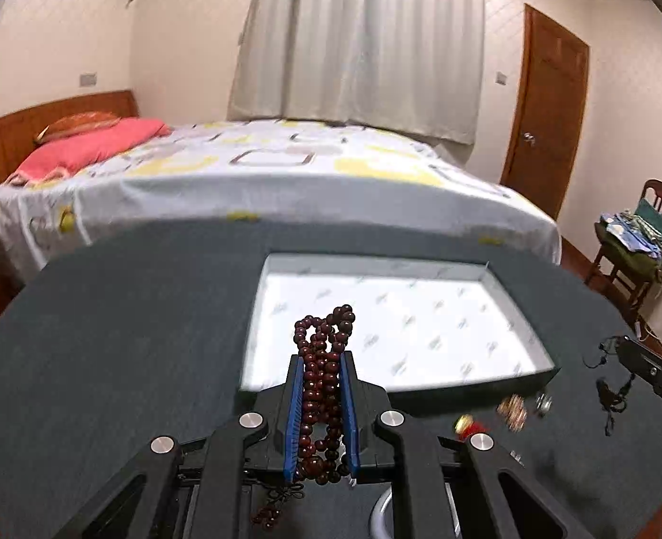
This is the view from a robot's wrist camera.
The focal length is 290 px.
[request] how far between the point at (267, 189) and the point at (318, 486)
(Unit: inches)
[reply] Estimated: 21.7 inches.
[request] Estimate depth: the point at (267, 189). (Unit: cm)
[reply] It's roughly 59.4 centimeters from the lens.
